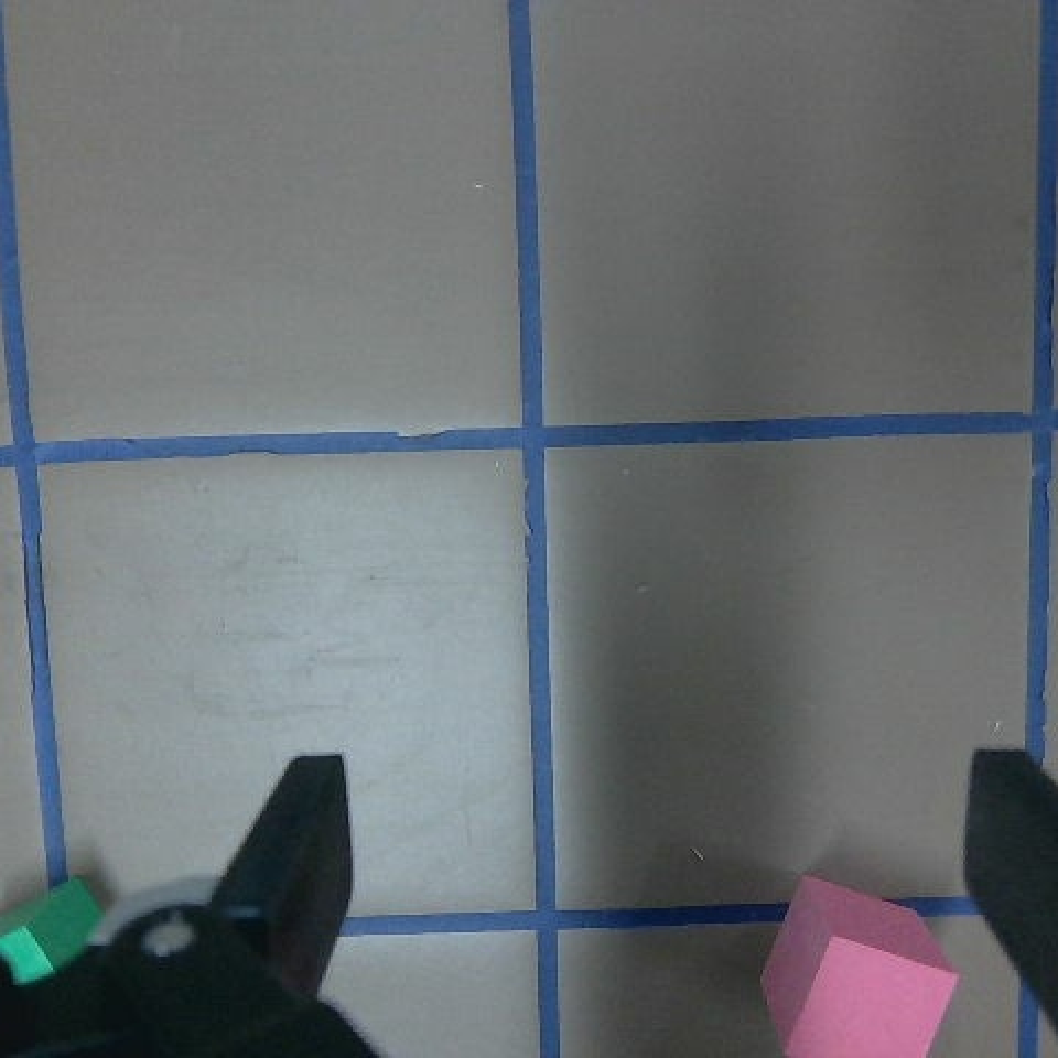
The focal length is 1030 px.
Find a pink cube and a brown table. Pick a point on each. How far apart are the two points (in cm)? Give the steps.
Pink cube: pixel (858, 992), depth ≈ 44.4 cm
Brown table: pixel (278, 219), depth ≈ 46.8 cm
Offset across the image ≈ 42.7 cm
Depth offset = 46.8 − 44.4 = 2.4 cm
Total distance = √(offset across the image² + depth offset²) = √(42.7² + 2.4²) = 42.8 cm
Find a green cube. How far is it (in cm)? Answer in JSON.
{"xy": [42, 946], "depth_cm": 45.2}
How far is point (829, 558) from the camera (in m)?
0.49
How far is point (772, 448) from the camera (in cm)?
48.1
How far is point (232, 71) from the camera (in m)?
0.46
